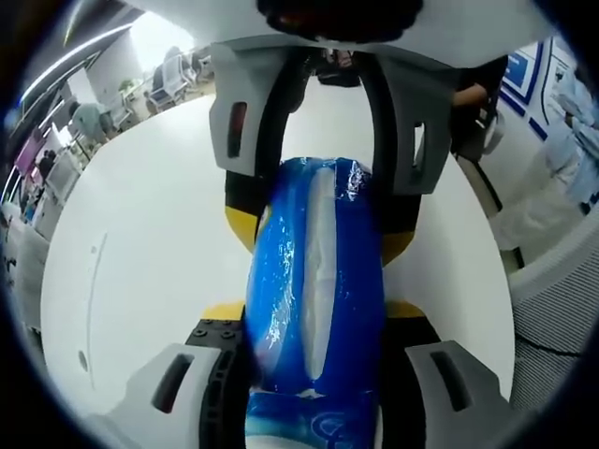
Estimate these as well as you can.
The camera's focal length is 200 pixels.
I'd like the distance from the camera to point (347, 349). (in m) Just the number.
0.062

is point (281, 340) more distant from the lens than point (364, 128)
No

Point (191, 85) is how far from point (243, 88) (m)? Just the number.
3.590

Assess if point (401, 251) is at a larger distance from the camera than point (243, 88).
Yes

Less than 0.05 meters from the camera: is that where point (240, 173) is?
No

